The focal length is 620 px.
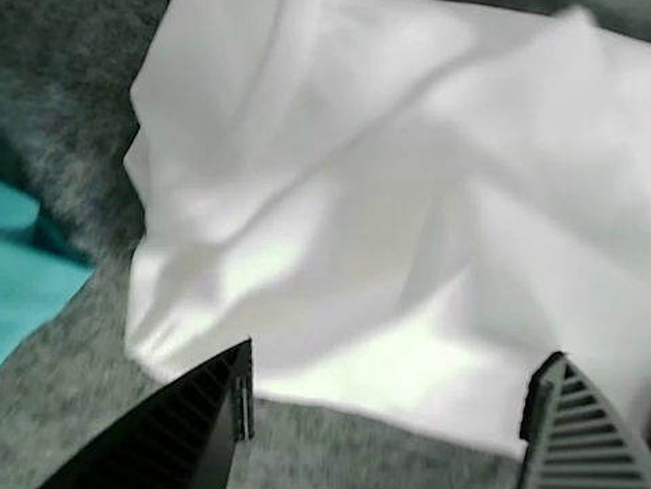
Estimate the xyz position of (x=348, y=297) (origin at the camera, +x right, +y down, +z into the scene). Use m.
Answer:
(0.005, 0.011, 0.133)

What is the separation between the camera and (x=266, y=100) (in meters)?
0.123

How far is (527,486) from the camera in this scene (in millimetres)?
87

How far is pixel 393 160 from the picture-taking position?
0.128 m

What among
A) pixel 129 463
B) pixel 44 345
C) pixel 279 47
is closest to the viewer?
pixel 129 463

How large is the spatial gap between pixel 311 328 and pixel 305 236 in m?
0.020

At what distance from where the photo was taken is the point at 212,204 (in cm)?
12.4

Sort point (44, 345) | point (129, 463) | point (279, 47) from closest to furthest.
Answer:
point (129, 463), point (279, 47), point (44, 345)

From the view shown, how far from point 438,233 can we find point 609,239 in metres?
0.035

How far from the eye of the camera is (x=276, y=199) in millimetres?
126

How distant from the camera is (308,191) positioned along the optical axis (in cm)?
12.7

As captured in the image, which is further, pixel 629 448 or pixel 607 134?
pixel 607 134

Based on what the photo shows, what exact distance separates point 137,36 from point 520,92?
0.082m

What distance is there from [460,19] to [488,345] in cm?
6.7

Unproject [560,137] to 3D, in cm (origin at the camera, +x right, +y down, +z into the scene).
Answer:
(4.7, -2.2, 13.1)

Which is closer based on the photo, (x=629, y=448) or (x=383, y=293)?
(x=629, y=448)

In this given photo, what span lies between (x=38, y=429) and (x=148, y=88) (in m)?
0.105

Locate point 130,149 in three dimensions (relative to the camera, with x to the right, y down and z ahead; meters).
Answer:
(-0.044, -0.021, 0.138)

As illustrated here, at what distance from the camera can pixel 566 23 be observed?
130 mm

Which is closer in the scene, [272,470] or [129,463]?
[129,463]

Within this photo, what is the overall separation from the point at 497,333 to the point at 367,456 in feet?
0.207

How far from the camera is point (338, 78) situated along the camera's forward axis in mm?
124

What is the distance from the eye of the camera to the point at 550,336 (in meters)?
0.140
